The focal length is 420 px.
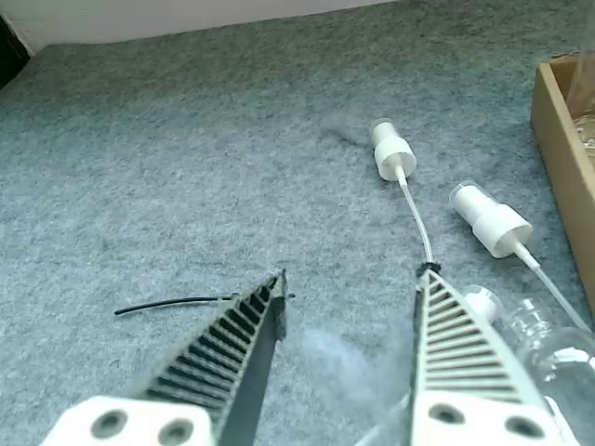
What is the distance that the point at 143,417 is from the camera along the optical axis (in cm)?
7.4

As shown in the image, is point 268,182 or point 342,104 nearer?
point 268,182

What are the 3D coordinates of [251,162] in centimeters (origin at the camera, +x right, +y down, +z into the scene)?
(-3.3, -4.4, 30.5)

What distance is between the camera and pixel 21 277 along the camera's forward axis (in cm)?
28.9

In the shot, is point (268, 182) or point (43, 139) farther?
point (43, 139)

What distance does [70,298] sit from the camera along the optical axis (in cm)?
26.7

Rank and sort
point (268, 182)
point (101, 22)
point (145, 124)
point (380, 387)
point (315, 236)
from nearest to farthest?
point (380, 387) < point (315, 236) < point (268, 182) < point (145, 124) < point (101, 22)

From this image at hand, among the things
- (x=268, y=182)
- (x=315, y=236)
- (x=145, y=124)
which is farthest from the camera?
(x=145, y=124)

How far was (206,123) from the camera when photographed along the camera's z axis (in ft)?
1.14

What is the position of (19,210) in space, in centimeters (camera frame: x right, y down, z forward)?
(-22.0, -1.0, 33.4)

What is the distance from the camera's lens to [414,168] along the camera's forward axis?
25.6 centimetres

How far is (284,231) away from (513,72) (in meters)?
0.20

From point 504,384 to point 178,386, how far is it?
0.207 ft

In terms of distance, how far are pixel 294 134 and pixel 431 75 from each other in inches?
4.40

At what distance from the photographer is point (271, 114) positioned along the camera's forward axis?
0.33 metres

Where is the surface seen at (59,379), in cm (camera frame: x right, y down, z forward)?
(-13.1, 8.7, 23.4)

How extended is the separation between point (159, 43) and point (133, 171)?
0.657 feet

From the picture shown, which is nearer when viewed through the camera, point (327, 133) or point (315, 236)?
point (315, 236)

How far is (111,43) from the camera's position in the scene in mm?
485

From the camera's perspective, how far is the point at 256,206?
277 mm

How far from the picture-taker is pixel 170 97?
38.4 cm

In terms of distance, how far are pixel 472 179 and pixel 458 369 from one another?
0.19 metres

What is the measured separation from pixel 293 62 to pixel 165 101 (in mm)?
121
